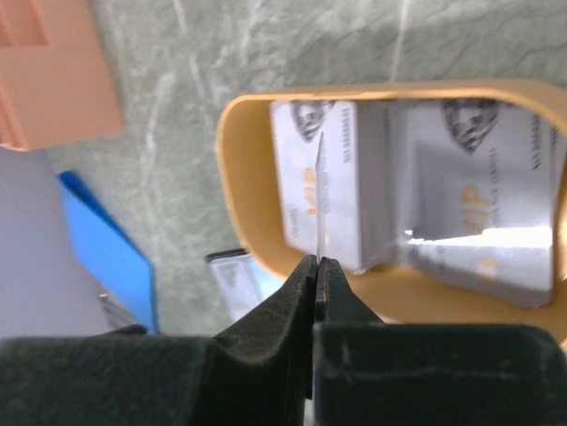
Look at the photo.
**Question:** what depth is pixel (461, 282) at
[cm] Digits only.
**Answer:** 18.0

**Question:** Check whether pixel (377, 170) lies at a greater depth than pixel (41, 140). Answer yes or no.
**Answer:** no

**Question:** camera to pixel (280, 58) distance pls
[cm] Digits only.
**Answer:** 23.7

